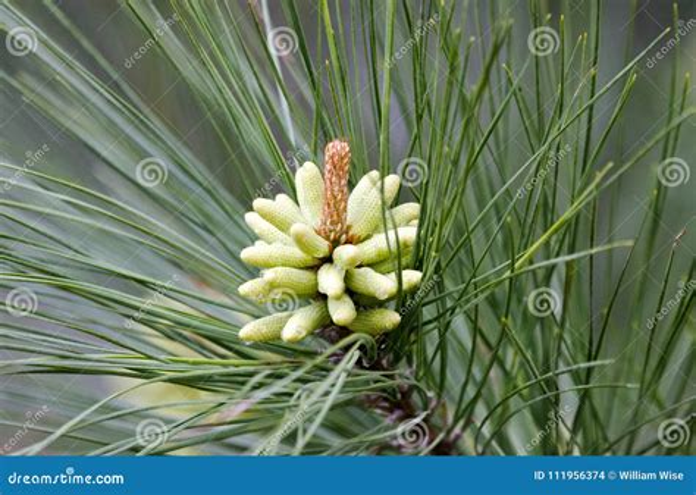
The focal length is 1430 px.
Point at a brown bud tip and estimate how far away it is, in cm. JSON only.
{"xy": [335, 191], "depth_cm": 43.0}
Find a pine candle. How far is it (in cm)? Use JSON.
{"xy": [331, 251], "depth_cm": 43.5}
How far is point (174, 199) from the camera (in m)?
0.50
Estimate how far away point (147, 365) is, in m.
0.41
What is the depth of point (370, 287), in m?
0.42
